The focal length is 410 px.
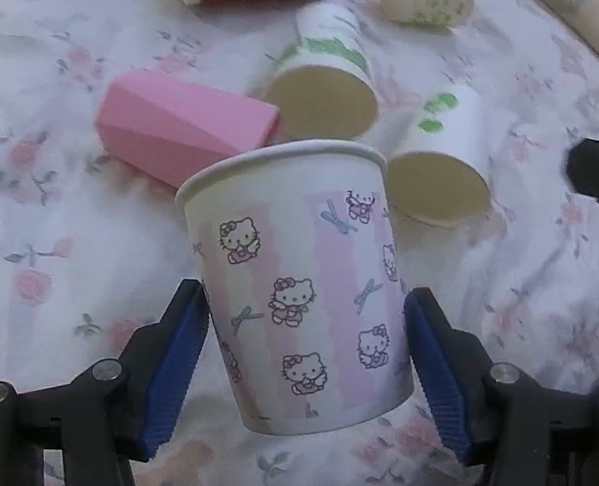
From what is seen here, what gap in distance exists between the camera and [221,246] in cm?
10.0

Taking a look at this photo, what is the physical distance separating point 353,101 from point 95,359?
203 mm

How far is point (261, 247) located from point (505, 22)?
42.9 cm

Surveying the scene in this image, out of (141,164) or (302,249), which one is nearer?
(302,249)

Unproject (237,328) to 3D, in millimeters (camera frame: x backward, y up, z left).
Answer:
(-102, -22, 16)

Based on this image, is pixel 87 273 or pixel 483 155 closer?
pixel 87 273

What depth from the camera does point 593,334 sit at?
254 millimetres

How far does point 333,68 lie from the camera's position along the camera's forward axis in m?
0.208

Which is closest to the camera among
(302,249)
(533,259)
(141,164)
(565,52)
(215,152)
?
(302,249)

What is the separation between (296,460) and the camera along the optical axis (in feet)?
0.632

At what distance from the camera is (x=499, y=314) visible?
9.67 inches

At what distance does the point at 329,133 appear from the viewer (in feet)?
0.843

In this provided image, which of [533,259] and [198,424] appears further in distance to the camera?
[533,259]

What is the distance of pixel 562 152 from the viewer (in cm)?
31.4

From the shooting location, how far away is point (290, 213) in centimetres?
9.4

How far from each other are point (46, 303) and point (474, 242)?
267 millimetres

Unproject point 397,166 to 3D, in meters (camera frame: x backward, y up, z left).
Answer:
(-0.235, 0.045, -0.058)

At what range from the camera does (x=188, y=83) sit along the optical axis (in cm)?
20.5

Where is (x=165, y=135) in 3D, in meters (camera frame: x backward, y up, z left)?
(-0.194, 0.053, 0.068)

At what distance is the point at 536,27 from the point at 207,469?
0.522 metres

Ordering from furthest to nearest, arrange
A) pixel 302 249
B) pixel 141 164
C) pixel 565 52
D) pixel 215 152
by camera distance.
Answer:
pixel 565 52
pixel 141 164
pixel 215 152
pixel 302 249

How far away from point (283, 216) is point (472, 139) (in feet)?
0.584

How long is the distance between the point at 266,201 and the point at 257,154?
1.2cm
